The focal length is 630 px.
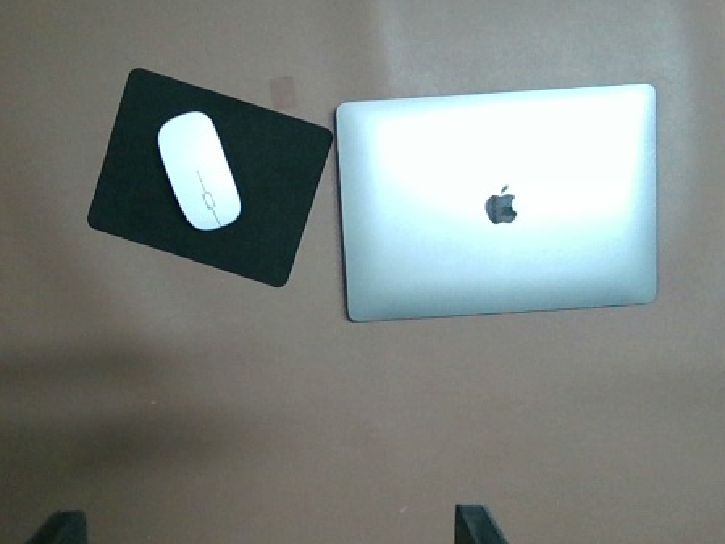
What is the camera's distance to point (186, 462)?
62.6 centimetres

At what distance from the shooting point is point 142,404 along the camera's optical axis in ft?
2.027

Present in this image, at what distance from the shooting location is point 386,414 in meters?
0.632

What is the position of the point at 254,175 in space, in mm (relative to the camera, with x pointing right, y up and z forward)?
(-105, 94, 602)

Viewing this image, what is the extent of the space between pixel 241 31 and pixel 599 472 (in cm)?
56.3

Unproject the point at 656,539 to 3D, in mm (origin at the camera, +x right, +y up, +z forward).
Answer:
(302, -277, 660)

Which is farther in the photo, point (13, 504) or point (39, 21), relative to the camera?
point (13, 504)

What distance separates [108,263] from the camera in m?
0.603

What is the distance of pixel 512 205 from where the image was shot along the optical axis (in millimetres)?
614

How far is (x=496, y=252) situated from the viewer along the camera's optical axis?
24.32 inches

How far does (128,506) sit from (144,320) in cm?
19.8

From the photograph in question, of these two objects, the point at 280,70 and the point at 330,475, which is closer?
the point at 280,70

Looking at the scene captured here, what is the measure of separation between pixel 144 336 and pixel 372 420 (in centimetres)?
24.4

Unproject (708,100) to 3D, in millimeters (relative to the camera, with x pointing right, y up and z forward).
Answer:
(327, 162, 621)

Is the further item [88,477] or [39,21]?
[88,477]

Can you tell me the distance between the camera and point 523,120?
0.607 m

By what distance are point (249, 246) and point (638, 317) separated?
1.280 feet

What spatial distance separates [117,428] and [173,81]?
0.351 metres

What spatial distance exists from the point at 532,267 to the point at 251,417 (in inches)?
12.42

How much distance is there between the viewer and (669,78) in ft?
2.024

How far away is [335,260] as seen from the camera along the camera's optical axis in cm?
61.5
